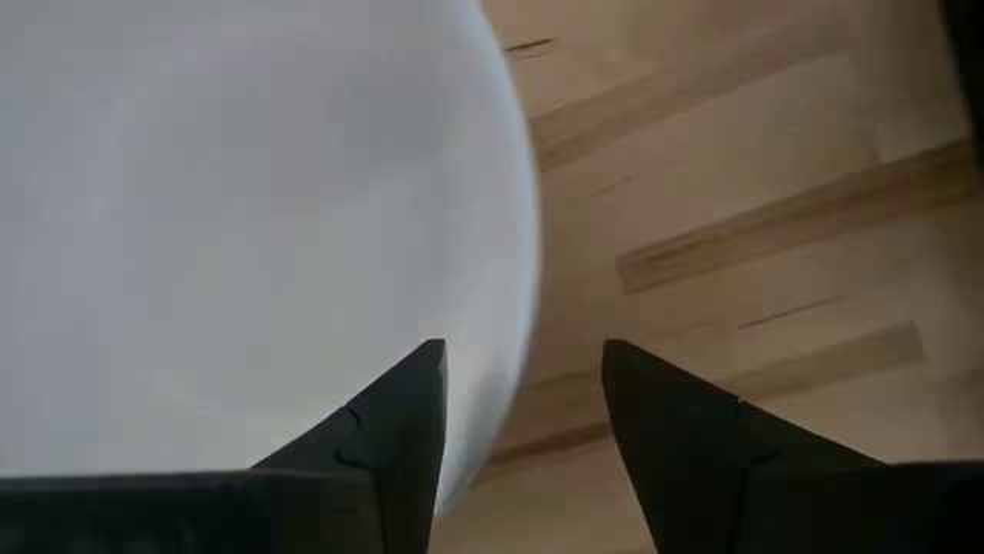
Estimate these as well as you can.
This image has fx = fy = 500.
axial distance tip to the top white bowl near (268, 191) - 5 centimeters
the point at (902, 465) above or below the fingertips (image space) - below
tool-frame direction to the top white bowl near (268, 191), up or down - up
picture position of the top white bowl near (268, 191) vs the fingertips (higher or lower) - higher
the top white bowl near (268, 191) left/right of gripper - left
